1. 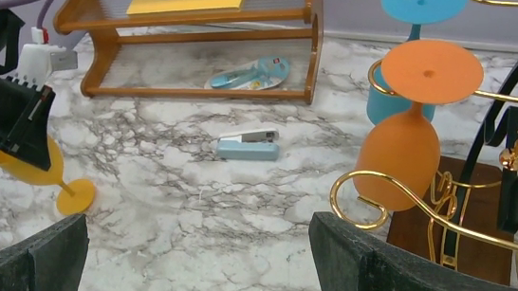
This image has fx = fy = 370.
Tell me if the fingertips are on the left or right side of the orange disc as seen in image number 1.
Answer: left
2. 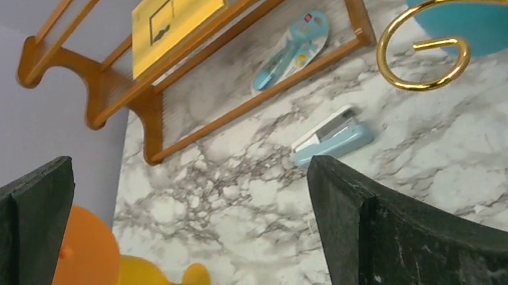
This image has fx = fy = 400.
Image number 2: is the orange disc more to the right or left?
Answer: left
